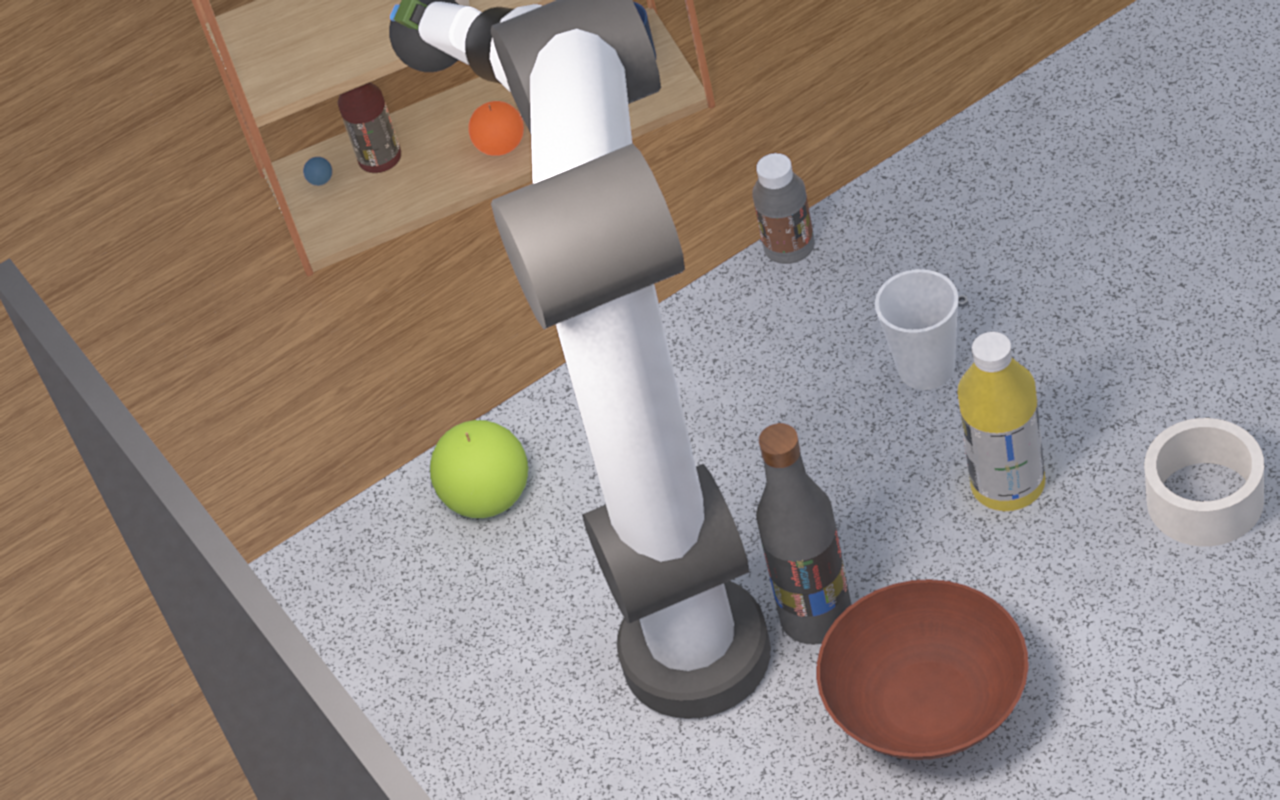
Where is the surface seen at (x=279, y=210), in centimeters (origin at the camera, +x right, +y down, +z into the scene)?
(-49.1, -25.8, 397.8)

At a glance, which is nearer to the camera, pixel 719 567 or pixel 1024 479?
pixel 719 567

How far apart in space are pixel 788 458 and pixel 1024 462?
0.260m

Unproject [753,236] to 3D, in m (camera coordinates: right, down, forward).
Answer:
(0.147, -0.212, 3.798)

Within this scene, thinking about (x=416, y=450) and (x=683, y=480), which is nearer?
(x=683, y=480)

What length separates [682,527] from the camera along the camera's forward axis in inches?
85.72

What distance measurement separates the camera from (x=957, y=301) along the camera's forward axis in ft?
8.009

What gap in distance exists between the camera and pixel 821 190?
382.9 centimetres

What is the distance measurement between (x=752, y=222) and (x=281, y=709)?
1.840 metres

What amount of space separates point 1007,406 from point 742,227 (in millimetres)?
1528

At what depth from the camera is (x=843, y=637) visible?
230.9 cm

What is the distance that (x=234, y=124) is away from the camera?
410.2 cm

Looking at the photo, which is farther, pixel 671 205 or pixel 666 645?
pixel 671 205

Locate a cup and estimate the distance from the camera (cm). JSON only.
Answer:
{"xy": [920, 326], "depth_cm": 251.2}

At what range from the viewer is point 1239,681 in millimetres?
2265

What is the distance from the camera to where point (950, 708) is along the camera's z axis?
2.290m

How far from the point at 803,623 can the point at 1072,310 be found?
1.326 feet

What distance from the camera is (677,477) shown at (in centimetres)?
213.0
